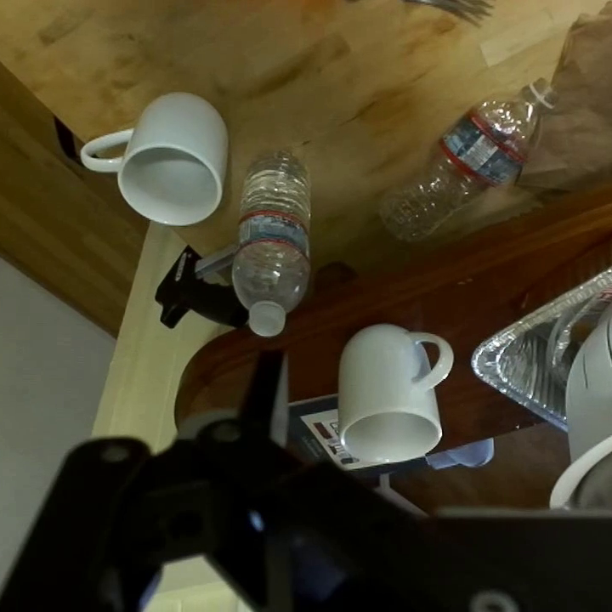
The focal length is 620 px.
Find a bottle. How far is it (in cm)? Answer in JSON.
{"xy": [482, 150], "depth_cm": 54.1}
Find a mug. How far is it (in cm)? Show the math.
Position in the image: (168, 167)
Edges: (122, 195), (226, 129)
Apparent span = √((226 − 122)² + (195 − 129)²) = 123 px
Actual span ≈ 10.3 cm
Depth = focal length × actual span / apparent span = 620 × 10.3 / 123 = 51.9 cm
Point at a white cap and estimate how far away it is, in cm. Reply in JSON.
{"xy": [266, 311], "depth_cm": 47.8}
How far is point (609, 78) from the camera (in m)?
0.541
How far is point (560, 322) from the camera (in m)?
0.494
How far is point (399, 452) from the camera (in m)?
0.510
